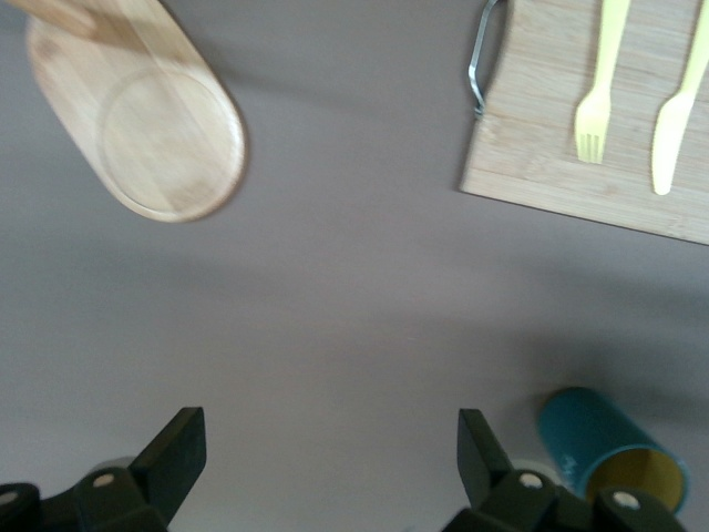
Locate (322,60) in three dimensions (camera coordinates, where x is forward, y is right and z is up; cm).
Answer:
(36.4, -3.0, 17.9)

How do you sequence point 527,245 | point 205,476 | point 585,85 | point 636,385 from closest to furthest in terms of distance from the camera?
point 585,85 → point 527,245 → point 636,385 → point 205,476

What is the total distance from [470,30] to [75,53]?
1.092ft

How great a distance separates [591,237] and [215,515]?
0.48 m

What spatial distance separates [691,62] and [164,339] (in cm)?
51.8

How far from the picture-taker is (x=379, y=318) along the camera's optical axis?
410mm

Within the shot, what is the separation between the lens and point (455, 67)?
36.1cm

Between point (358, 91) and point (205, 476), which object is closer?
point (358, 91)

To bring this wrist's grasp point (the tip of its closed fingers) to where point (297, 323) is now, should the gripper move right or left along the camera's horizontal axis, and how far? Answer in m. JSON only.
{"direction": "left", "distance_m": 0.048}

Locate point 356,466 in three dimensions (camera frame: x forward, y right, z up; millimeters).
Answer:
(444, -2, -202)

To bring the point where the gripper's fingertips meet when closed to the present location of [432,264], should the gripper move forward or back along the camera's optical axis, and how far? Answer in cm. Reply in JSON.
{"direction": "forward", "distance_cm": 23.3}

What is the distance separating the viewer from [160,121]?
1.213ft

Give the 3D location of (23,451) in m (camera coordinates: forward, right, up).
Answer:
(0.456, -0.357, -0.193)

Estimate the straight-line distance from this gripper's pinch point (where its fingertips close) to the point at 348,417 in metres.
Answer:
0.28

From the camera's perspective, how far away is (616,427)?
1.151 ft

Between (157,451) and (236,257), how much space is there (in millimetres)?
296

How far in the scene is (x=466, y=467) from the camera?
0.14 meters

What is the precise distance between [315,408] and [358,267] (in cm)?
15.1

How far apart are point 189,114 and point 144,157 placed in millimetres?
57

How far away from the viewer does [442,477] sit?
0.44 metres

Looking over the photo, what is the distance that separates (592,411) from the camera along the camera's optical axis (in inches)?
14.81

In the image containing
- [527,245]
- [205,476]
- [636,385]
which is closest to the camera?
[527,245]

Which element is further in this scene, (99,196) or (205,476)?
(205,476)

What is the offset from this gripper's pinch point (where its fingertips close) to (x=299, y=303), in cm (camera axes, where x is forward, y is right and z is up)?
(24.5, -4.5, 3.2)

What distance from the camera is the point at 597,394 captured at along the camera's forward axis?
1.344ft

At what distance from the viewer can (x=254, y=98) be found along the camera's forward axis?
372 millimetres
